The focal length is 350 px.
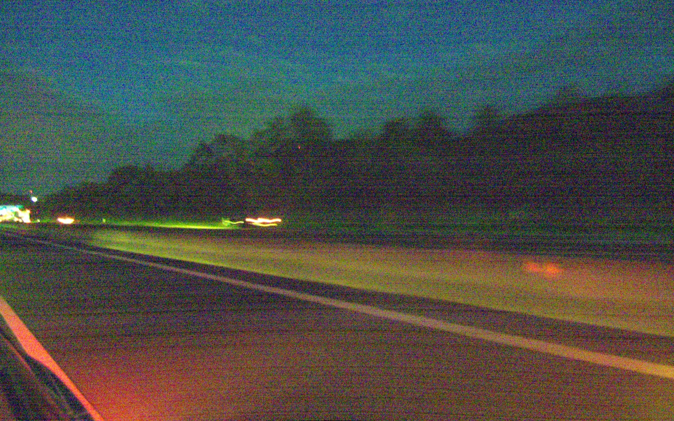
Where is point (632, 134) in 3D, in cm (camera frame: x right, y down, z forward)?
(2477, -599, 2885)

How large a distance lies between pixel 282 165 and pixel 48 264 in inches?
1725

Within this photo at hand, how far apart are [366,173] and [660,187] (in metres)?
22.0

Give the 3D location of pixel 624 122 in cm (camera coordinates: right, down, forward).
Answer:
(2468, -710, 2949)

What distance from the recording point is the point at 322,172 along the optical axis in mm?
47923

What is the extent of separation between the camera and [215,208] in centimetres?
5480

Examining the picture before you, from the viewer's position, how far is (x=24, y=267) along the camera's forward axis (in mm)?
11306

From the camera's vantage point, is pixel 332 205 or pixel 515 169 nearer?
pixel 515 169

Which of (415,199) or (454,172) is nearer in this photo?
(415,199)

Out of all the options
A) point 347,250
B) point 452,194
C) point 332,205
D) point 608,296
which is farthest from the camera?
point 332,205

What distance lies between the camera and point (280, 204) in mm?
46419

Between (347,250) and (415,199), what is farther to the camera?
(415,199)

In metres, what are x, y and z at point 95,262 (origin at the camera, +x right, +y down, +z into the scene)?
(-8.49, 1.84, 12.56)

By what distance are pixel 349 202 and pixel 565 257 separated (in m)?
32.8

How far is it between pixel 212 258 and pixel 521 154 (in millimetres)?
32127

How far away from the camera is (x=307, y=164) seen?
46564 mm

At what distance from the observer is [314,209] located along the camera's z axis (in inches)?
1604

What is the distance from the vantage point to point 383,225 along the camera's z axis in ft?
105

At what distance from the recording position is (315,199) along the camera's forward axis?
41282 millimetres

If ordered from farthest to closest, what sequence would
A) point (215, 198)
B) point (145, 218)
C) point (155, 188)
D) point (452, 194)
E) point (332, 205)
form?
point (145, 218), point (155, 188), point (215, 198), point (332, 205), point (452, 194)

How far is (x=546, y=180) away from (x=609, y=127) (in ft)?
36.5

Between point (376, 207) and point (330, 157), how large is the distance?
13.9 m

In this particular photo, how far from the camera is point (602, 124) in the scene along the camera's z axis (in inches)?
1195
